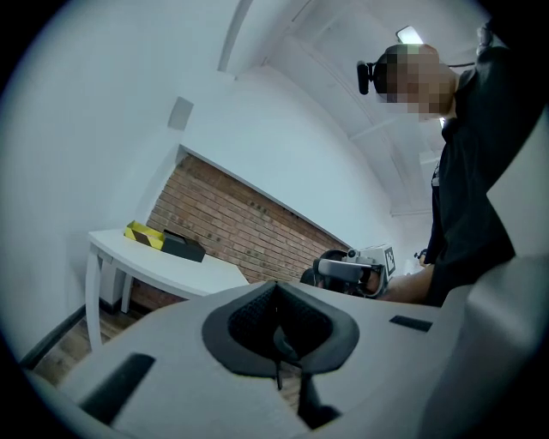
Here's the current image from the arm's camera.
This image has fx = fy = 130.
depth reading for the black box at [182, 249] - 62 centimetres
point [292, 123] distance from lens - 126 centimetres
closer to viewer point [292, 139] vs point [193, 159] - Point [193, 159]
point [296, 129] depth value - 128 centimetres
point [322, 210] camera distance - 136 centimetres
farther item, point [285, 210] vs point [379, 243] - Point [379, 243]
